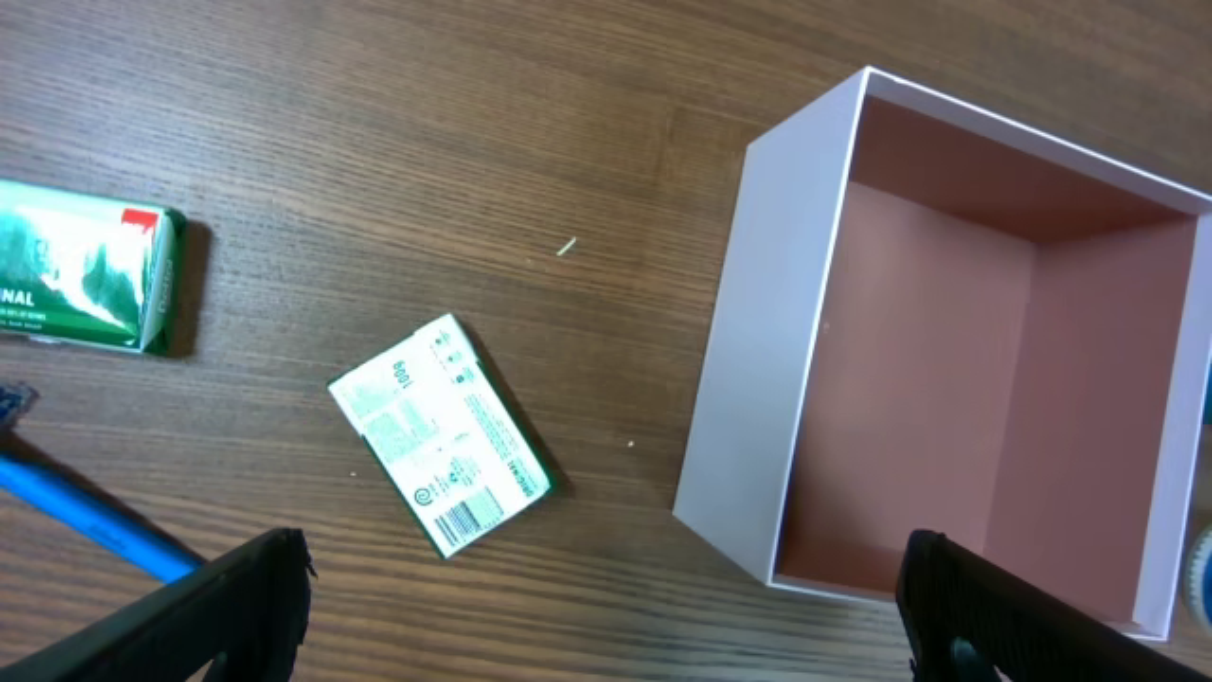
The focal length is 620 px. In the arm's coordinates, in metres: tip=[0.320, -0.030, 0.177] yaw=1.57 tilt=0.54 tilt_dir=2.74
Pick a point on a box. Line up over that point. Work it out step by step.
Box: pixel (961, 341)
Going straight down, the gripper lands at: (513, 435)
Gap right in the image ≈ 0.248 m
Gap up in the image ≈ 0.044 m
Image right, in the arm's axes = (cos(yaw), sin(yaw)) = (cos(1.57), sin(1.57)) = (0.001, 1.000)
Image up, in the arm's axes = (-sin(yaw), cos(yaw)) = (-1.000, 0.001)
Move = gap right × image right + gap up × image up = 0.248 × (0.001, 1.000) + 0.044 × (-1.000, 0.001) = (-0.044, 0.248) m
New position = tip + move = (0.320, -0.030) + (-0.044, 0.248) = (0.276, 0.218) m
Distance to move = √((-0.044)² + 0.248²) = 0.252 m
Lined up to begin with (within 0.02 m)? 0.252 ≥ 0.02, so no
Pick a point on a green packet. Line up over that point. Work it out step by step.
Green packet: pixel (89, 247)
Going straight down, the gripper lands at: (513, 435)
Gap right in the image ≈ -0.154 m
Gap up in the image ≈ 0.070 m
Image right, in the arm's axes = (cos(yaw), sin(yaw)) = (cos(1.57), sin(1.57)) = (0.001, 1.000)
Image up, in the arm's axes = (-sin(yaw), cos(yaw)) = (-1.000, 0.001)
Move = gap right × image right + gap up × image up = -0.154 × (0.001, 1.000) + 0.070 × (-1.000, 0.001) = (-0.070, -0.154) m
New position = tip + move = (0.320, -0.030) + (-0.070, -0.154) = (0.250, -0.184) m
Distance to move = √((-0.070)² + (-0.154)²) = 0.169 m
Lined up to begin with (within 0.02 m)? 0.169 ≥ 0.02, so no
